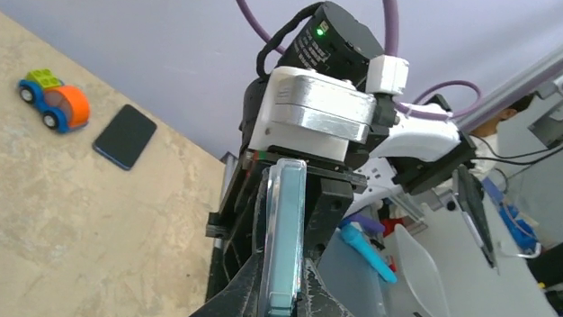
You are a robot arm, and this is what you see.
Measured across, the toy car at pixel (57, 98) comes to 61 millimeters.
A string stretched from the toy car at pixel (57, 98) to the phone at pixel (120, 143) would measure 120 millimeters.
